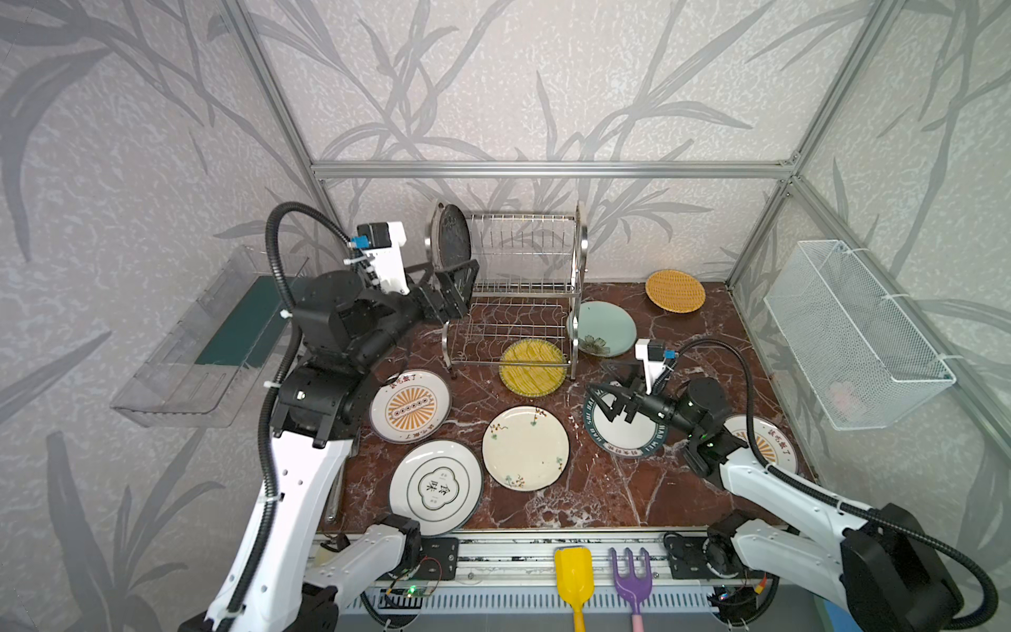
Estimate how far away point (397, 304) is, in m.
0.49
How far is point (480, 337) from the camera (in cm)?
112.0
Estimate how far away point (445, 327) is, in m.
0.95
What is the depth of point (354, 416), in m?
0.41
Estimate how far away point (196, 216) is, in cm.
66.3
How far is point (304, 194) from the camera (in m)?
0.98
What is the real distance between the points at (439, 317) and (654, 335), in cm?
77.9
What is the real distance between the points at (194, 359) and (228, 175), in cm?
35.1
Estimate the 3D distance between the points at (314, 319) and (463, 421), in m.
0.63
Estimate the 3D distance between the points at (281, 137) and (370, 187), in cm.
21.5
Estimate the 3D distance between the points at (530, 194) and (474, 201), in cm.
15.6
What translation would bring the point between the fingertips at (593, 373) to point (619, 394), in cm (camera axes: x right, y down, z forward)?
3.0, 2.3, -8.7
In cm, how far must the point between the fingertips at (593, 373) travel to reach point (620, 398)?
9.8
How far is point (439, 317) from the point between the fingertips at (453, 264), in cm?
11.1
